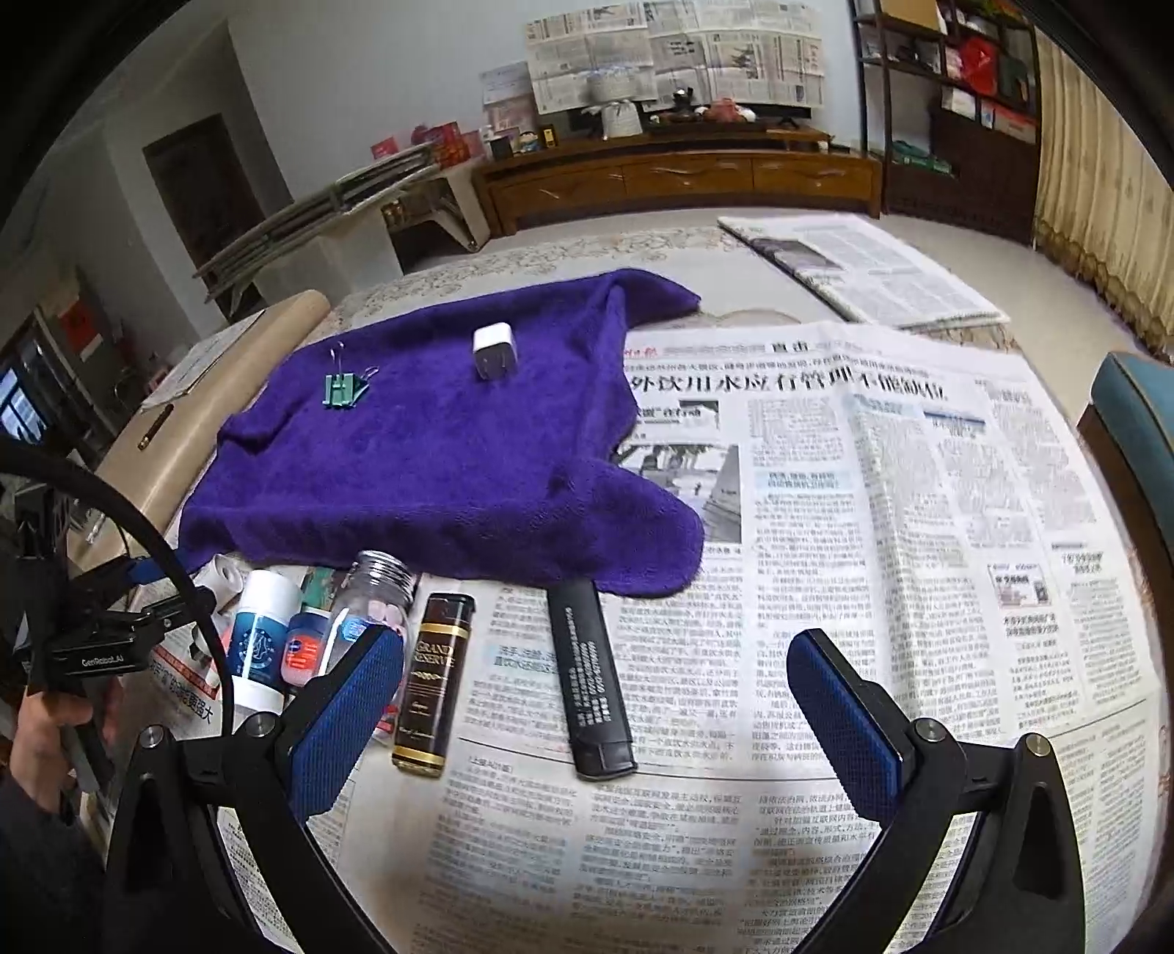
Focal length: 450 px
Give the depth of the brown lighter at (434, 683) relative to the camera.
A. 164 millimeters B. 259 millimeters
A

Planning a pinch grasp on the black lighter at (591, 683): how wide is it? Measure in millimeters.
21 millimeters

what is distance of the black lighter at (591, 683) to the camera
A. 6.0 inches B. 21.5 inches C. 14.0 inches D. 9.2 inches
A

